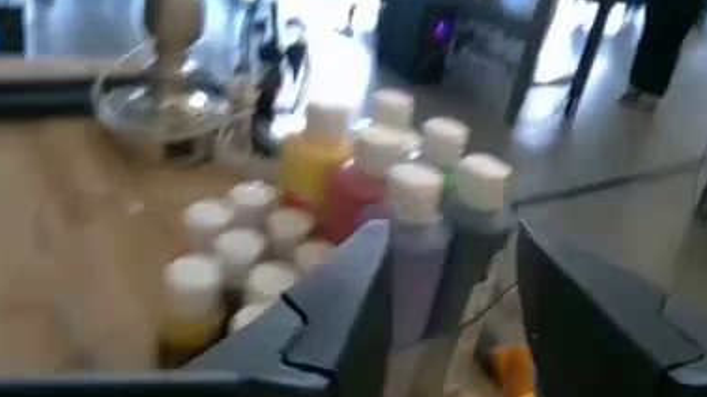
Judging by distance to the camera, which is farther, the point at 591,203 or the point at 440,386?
the point at 591,203

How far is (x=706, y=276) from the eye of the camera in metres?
2.23

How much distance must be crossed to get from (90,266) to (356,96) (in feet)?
9.20

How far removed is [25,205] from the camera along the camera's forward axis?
0.52 m

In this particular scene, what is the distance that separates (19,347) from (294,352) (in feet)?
1.28

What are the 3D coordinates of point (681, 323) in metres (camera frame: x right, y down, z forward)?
(0.037, 0.014, 0.066)

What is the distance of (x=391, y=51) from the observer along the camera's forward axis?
3676 mm

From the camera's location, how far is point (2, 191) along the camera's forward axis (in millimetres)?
533

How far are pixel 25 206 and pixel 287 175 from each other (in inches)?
10.13

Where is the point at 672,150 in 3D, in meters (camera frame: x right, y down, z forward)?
(1.849, -0.271, 3.366)

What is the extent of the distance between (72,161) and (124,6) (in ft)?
11.80

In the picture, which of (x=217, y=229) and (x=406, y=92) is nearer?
(x=217, y=229)

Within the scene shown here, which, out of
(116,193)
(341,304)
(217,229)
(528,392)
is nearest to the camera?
(341,304)

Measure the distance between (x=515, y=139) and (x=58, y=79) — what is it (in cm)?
268.5

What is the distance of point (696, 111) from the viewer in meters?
4.09

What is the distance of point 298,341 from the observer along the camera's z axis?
0.217 ft

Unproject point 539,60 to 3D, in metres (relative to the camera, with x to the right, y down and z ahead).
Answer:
(1.068, -0.788, 3.373)

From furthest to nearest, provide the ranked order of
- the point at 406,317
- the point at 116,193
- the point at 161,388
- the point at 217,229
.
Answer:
the point at 116,193 → the point at 217,229 → the point at 406,317 → the point at 161,388

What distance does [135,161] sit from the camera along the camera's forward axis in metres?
0.61

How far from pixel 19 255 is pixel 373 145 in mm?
288

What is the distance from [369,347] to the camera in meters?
0.08

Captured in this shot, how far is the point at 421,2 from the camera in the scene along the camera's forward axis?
3.45 meters
